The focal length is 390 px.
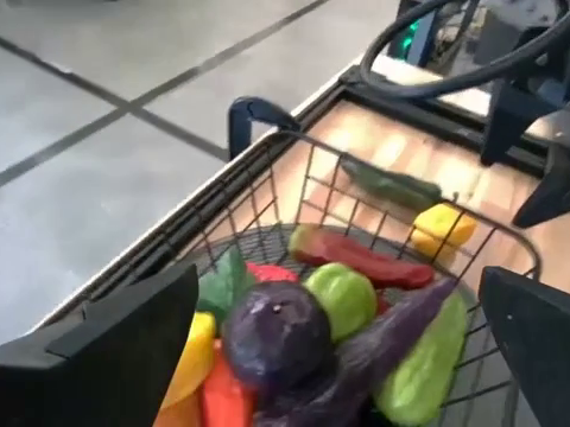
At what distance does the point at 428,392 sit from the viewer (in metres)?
0.233

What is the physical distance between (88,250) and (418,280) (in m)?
1.350

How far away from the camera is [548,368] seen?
0.078m

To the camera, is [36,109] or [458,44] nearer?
[36,109]

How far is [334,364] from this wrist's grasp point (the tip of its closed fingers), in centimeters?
15.1

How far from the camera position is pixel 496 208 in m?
0.452

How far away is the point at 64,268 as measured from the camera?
133.6 centimetres

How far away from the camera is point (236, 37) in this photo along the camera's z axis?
2634 millimetres

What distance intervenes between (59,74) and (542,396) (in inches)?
100.80

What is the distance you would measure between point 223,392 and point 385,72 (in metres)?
0.578

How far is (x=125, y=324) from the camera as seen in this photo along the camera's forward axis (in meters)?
0.073

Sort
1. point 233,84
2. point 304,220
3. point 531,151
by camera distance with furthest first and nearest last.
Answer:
point 233,84
point 531,151
point 304,220

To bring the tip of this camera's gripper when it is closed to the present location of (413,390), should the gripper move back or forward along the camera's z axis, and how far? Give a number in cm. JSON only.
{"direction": "forward", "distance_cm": 12.1}

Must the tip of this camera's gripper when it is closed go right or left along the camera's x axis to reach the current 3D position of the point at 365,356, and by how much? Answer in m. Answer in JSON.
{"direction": "right", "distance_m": 0.032}

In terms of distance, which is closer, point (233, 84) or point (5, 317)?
point (5, 317)

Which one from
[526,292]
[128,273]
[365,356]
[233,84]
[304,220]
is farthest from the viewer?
[233,84]

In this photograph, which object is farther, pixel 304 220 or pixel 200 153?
pixel 200 153

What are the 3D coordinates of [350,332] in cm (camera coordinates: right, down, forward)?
(4.5, 8.1, 25.9)

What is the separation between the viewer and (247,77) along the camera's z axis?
2.284m

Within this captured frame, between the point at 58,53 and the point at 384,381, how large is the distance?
2678 mm

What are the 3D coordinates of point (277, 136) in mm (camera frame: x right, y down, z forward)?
(-9, -97, 492)

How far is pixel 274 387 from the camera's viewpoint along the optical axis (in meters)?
0.207

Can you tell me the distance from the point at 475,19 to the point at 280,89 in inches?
54.56

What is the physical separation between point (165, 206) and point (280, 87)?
108.5 centimetres

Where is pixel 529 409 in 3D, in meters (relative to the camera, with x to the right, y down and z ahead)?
(0.197, 0.159, 0.294)

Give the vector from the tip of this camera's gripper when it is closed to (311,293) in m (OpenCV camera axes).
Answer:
(-0.001, 0.031, 0.137)

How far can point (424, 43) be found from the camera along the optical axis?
147.6 cm
